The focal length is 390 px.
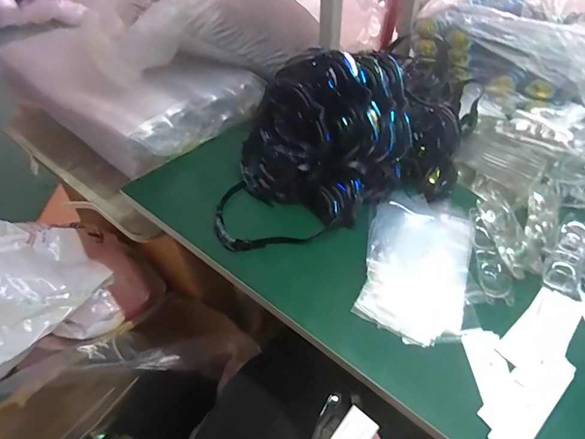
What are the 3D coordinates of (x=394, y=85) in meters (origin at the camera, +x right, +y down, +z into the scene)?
(0.150, -0.196, 0.562)

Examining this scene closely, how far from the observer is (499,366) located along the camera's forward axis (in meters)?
0.44

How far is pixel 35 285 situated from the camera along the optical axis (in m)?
0.75

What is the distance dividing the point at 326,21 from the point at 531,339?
0.64m

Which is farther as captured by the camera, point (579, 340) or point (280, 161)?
point (280, 161)

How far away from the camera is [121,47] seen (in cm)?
66.7

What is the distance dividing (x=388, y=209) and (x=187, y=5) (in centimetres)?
47.5

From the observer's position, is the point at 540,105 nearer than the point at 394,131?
No

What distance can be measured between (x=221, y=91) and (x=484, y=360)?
2.104ft

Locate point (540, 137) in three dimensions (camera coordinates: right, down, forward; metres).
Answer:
(0.461, -0.153, 0.689)

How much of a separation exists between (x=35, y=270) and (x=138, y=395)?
390 mm

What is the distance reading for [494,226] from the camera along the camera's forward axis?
1.909 feet

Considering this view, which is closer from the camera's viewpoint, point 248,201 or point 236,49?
point 248,201

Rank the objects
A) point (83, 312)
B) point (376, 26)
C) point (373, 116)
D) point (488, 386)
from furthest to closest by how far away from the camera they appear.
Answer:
point (376, 26) > point (83, 312) > point (373, 116) > point (488, 386)

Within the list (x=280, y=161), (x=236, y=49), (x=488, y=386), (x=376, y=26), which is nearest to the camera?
(x=488, y=386)

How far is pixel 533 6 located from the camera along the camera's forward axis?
3.175 feet

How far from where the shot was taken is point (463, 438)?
393 millimetres

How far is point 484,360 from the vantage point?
442 millimetres

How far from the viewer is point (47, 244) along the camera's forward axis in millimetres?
859

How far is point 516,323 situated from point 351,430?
9.62 inches

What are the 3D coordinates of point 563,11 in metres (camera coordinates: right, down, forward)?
(0.755, -0.579, 1.029)

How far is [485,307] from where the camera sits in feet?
1.58

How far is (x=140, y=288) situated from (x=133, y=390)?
0.25m
